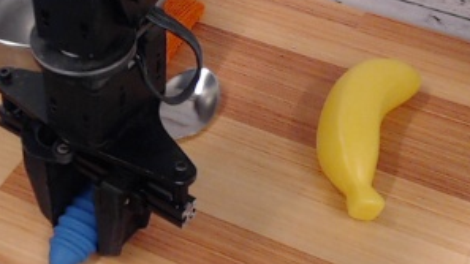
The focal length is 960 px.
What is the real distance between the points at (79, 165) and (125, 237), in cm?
3.7
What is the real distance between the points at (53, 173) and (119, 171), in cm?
4.1
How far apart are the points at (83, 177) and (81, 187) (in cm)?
0.5
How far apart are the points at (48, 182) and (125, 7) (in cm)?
11.5
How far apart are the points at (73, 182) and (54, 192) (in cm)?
1.4
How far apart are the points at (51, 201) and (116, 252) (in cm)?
3.8
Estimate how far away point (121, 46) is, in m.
0.36
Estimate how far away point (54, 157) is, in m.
0.41
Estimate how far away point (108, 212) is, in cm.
40.0
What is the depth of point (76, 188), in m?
0.44
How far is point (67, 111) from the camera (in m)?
0.38
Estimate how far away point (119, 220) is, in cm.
39.8
